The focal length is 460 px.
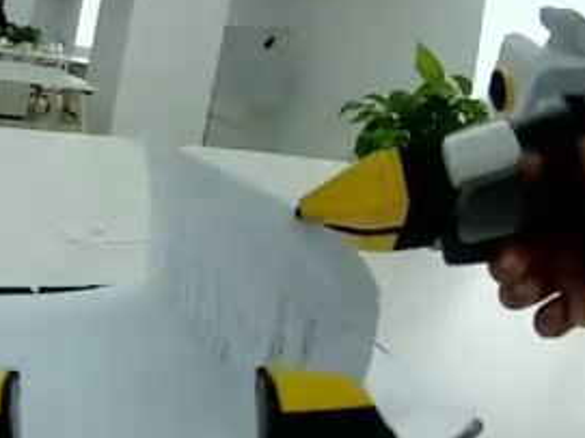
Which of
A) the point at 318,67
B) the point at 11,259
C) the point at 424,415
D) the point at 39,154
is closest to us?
the point at 424,415

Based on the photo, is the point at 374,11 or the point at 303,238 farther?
the point at 374,11

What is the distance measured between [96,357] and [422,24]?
285.2 cm

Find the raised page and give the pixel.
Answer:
[253,272]

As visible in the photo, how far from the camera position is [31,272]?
1.275 feet

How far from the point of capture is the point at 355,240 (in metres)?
0.19

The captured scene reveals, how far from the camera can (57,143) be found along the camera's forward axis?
86.9 cm

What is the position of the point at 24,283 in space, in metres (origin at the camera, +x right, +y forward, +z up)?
(-0.244, 0.368, -0.067)

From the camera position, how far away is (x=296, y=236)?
7.95 inches

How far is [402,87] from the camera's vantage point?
2753mm

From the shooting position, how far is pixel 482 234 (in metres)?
0.18

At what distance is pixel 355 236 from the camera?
0.618ft

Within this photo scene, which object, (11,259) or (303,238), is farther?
(11,259)

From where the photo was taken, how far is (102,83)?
272.7 cm

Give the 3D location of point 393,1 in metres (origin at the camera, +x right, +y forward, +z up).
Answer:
(0.768, 2.762, 1.387)

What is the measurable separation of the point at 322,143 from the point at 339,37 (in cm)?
76.1

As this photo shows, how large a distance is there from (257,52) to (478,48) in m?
1.81

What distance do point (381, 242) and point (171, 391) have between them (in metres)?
0.20
